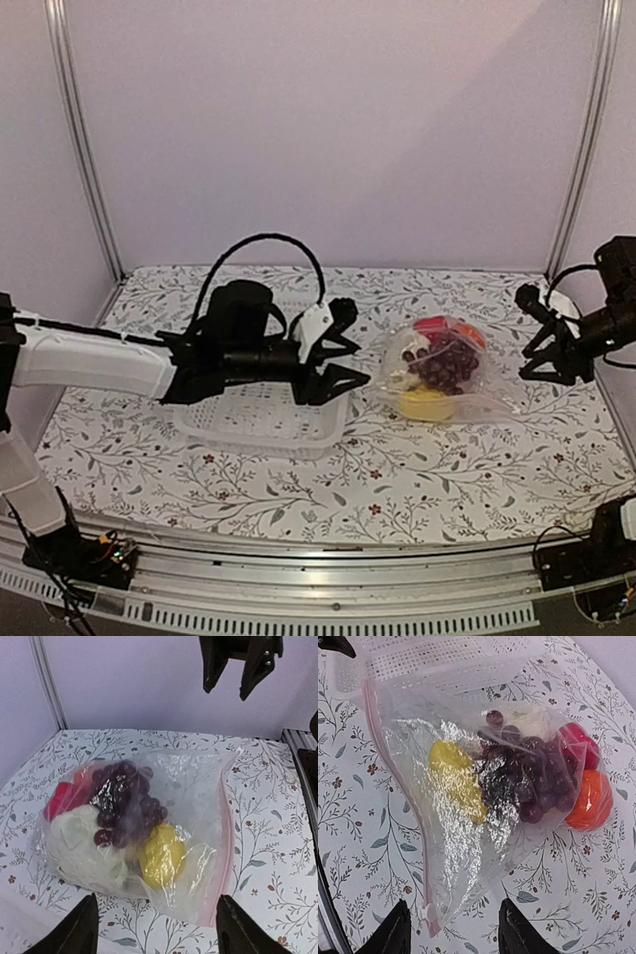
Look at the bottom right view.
Q1. how far ahead of the gripper tips is the orange at (586,802) along its axis
No need to be exact.
A1. That'd be 137 mm.

Q2. whats the distance gripper tips -> the small slider at (431,911)
No need to be exact.
A2. Looks like 205 mm.

Q3. Please report the left/right offset of the orange at (586,802) from the gripper. No need to be exact.
A3. Close to 153 mm to the right.

